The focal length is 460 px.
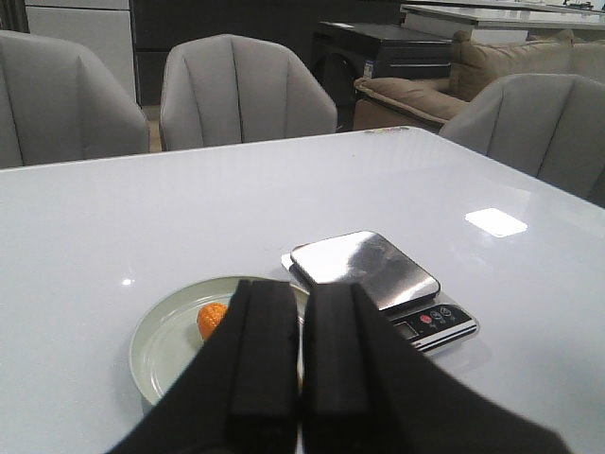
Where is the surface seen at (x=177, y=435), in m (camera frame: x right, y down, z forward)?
(-0.017, 0.032, 0.065)

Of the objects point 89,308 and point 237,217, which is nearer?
point 89,308

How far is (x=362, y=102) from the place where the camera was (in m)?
2.043

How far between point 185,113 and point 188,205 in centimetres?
48.9

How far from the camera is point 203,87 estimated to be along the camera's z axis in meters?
1.203

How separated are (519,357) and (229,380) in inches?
19.42

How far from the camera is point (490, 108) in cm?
118.1

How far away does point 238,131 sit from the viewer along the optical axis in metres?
1.292

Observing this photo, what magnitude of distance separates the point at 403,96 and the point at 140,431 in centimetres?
191.1

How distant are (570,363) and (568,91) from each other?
0.909 meters

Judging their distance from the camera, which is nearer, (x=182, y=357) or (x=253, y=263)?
(x=182, y=357)

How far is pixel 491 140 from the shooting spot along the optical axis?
3.989 feet

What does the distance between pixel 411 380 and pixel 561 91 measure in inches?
51.51

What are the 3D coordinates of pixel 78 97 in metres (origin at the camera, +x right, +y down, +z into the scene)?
(-0.499, -0.241, 1.041)

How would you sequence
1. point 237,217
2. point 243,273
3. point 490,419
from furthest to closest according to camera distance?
point 237,217 > point 243,273 > point 490,419

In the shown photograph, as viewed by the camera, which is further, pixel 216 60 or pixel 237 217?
pixel 216 60

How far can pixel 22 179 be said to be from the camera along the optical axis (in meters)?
0.756

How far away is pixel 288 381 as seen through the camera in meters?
0.078

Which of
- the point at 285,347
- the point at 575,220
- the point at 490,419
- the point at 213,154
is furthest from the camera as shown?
the point at 213,154

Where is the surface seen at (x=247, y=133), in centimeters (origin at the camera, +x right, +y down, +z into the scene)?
(-15.7, -20.3, 130.1)

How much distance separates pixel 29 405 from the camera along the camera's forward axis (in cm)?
39.0

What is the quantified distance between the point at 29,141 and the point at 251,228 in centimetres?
66.6

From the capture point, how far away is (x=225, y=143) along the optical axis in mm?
1268
